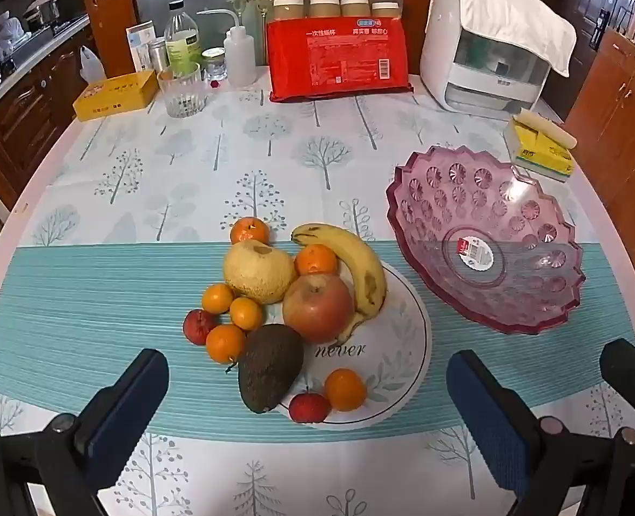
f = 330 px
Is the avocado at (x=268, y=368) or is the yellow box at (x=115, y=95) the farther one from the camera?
the yellow box
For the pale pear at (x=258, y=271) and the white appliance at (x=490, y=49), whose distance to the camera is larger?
the white appliance
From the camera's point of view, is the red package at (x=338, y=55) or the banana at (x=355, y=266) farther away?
the red package
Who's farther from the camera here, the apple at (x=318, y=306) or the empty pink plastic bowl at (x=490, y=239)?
the empty pink plastic bowl
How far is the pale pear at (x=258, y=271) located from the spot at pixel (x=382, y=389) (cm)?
16.9 centimetres
